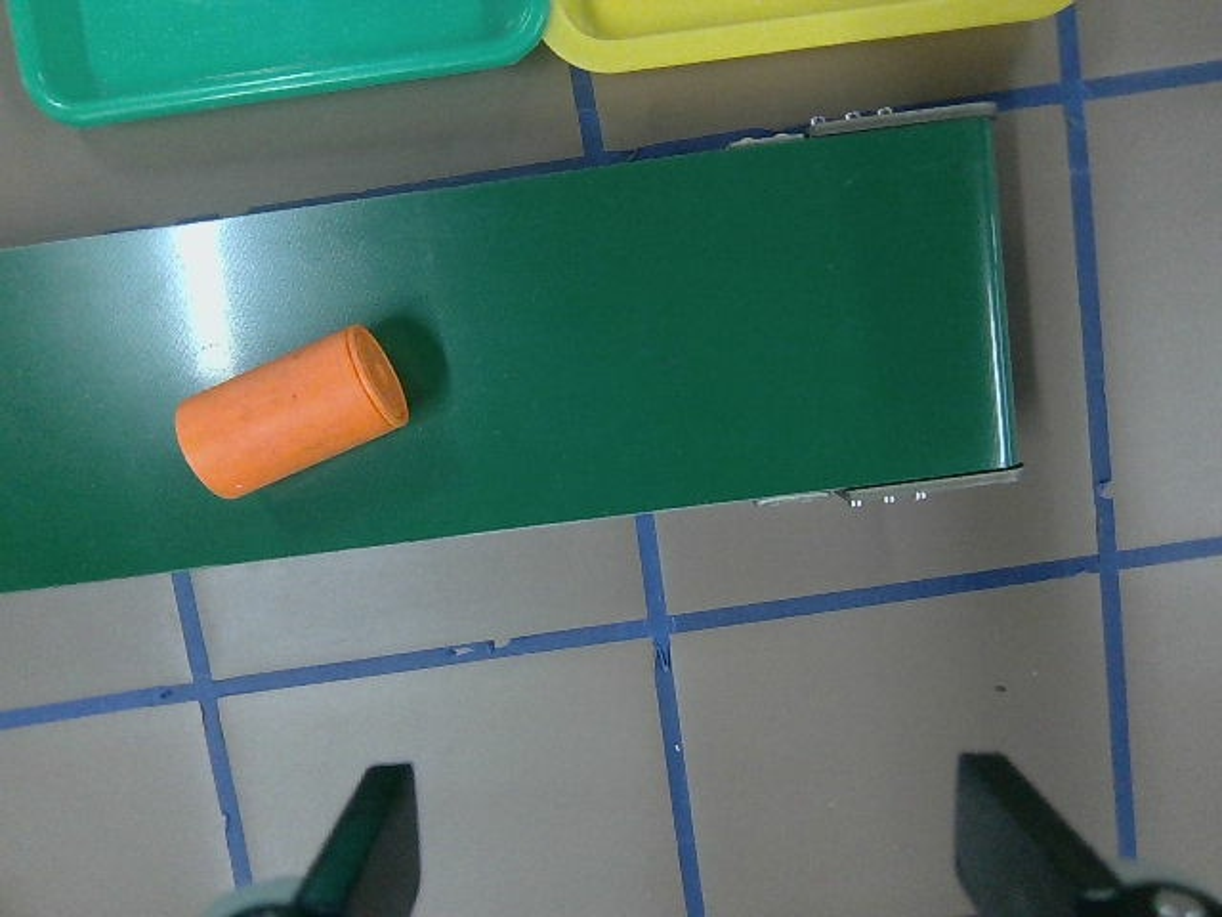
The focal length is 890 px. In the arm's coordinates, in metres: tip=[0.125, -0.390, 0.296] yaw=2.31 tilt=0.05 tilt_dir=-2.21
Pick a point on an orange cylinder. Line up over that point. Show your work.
Orange cylinder: pixel (325, 400)
Going straight down, the gripper lands at: (645, 533)
Error right in the picture ≈ -0.131 m
Error up in the picture ≈ 0.072 m
Picture right, in the arm's axes = (cos(yaw), sin(yaw)) = (cos(2.31), sin(2.31)) = (-0.674, 0.739)
Picture up, in the arm's axes = (-sin(yaw), cos(yaw)) = (-0.739, -0.674)
Move = error right × picture right + error up × picture up = -0.131 × (-0.674, 0.739) + 0.072 × (-0.739, -0.674) = (0.035, -0.145) m
New position = tip + move = (0.125, -0.390) + (0.035, -0.145) = (0.160, -0.535) m
Distance to move = √(0.035² + (-0.145)²) = 0.149 m
Already lined up (within 0.02 m)? 0.149 ≥ 0.02, so no
